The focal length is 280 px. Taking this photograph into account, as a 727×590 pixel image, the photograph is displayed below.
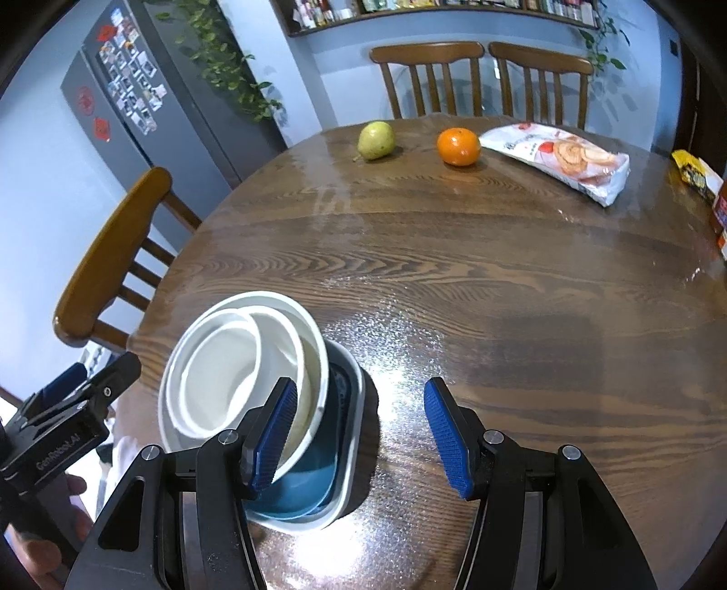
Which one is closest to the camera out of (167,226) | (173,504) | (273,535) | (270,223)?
(173,504)

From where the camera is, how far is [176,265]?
1.289 feet

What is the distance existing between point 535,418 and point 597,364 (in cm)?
7.2

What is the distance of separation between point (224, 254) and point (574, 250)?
0.43m

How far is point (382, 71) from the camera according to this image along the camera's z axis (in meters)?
0.78

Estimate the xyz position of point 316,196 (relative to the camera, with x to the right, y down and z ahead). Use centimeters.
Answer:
(-6.4, -16.2, 37.1)

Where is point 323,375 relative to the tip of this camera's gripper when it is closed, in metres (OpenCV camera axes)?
(-0.021, -0.003, 0.016)

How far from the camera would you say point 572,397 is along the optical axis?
0.16m

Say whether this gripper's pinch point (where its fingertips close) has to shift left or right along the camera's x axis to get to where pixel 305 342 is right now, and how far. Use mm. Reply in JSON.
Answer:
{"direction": "left", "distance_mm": 34}

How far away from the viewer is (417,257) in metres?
0.26

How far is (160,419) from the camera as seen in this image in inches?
6.03

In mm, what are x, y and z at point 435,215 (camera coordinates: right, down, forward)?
(82, -105, 288)

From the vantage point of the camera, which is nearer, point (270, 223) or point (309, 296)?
point (309, 296)

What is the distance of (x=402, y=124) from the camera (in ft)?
1.49

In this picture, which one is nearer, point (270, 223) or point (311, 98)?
point (270, 223)

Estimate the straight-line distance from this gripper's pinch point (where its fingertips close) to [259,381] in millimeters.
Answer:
53

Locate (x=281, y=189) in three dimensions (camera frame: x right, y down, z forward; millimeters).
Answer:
(-130, -200, 416)

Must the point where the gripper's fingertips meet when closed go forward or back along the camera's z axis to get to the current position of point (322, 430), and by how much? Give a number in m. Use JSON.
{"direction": "forward", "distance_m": 0.038}

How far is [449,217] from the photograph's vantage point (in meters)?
0.28

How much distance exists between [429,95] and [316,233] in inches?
38.88

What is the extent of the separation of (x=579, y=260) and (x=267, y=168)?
54.4 centimetres

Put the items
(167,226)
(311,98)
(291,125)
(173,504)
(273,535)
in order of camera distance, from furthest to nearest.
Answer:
1. (167,226)
2. (291,125)
3. (311,98)
4. (273,535)
5. (173,504)

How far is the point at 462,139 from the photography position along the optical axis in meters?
0.29

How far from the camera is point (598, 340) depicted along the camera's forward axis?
6.65 inches

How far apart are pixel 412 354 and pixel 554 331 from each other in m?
0.12

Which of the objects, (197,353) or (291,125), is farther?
(291,125)
